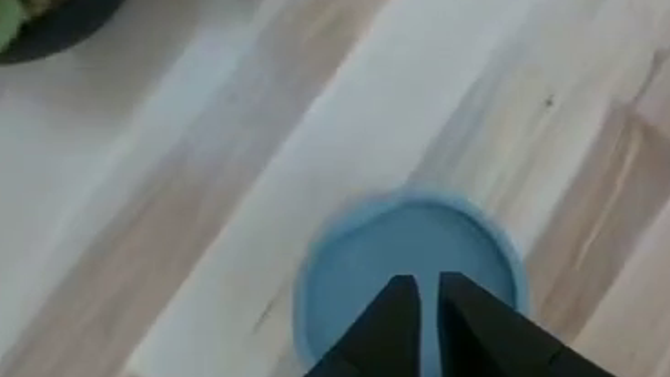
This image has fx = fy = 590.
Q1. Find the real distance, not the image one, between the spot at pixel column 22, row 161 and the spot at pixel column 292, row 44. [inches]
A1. 4.0 in.

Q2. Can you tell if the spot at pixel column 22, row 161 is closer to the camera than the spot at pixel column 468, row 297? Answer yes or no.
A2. No.

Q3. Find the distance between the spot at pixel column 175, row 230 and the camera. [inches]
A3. 8.3 in.

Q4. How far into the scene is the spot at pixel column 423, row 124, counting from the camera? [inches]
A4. 8.5 in.

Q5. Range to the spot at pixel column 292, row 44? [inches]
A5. 8.4 in.

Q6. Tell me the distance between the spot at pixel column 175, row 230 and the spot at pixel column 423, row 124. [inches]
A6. 3.8 in.

